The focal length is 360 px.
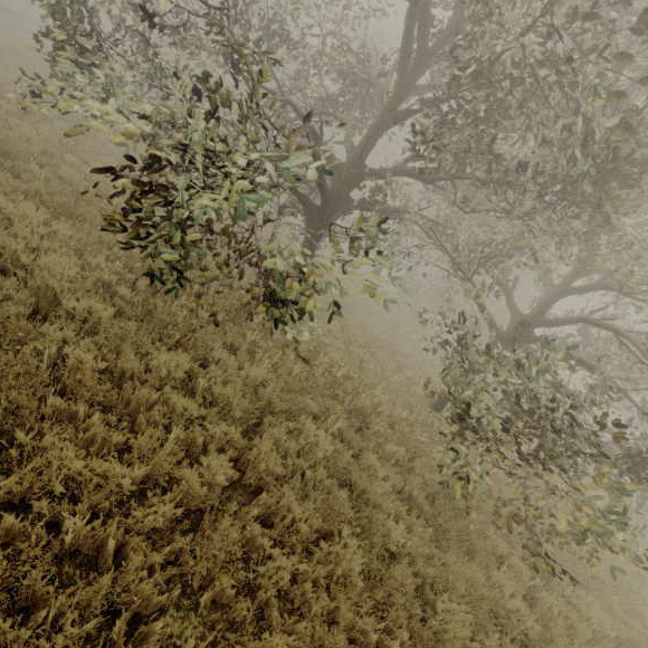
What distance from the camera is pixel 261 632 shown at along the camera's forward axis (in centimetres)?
342

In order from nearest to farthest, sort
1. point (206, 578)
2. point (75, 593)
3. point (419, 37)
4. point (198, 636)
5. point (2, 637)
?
point (2, 637) < point (75, 593) < point (198, 636) < point (206, 578) < point (419, 37)

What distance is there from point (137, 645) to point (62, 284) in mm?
4405

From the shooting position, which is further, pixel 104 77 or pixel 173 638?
pixel 104 77

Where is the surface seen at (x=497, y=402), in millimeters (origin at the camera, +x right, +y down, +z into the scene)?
(3361, 1533, 6991)

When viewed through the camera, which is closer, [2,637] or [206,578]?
[2,637]

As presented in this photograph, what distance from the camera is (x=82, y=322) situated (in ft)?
16.1

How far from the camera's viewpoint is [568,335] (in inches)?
497

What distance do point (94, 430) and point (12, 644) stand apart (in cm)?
190

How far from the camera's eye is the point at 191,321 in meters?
6.21

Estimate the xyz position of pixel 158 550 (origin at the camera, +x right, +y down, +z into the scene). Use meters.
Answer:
(-1.62, 2.21, 3.45)

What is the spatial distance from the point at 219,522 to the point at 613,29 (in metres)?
8.82

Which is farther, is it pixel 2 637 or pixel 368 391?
pixel 368 391

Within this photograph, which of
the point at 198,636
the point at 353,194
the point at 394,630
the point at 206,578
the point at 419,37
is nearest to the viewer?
the point at 198,636

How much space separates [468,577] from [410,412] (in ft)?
15.7

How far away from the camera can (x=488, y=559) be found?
660 centimetres

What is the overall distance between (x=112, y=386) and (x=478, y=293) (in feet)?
27.1

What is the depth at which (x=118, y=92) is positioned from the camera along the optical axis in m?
6.14

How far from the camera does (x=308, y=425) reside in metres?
5.94

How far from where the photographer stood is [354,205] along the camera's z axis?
8558 mm

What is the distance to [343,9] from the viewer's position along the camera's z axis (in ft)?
30.7

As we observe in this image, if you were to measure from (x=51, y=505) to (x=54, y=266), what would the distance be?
344 cm

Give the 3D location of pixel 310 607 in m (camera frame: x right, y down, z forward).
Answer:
(-0.15, 3.00, 3.78)
